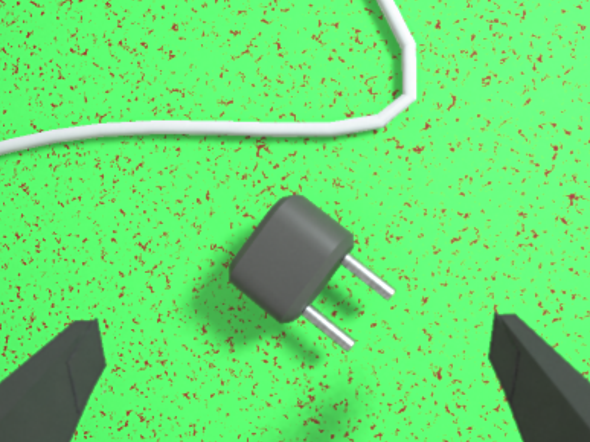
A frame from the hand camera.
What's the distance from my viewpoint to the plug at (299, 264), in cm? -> roughly 15.0cm
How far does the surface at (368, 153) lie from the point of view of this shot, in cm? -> roughly 16.9cm
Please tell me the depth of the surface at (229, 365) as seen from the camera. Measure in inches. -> roughly 7.1in
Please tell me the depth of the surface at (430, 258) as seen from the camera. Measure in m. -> roughly 0.165m
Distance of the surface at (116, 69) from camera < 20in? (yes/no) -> yes
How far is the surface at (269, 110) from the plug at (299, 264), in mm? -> roughly 55mm
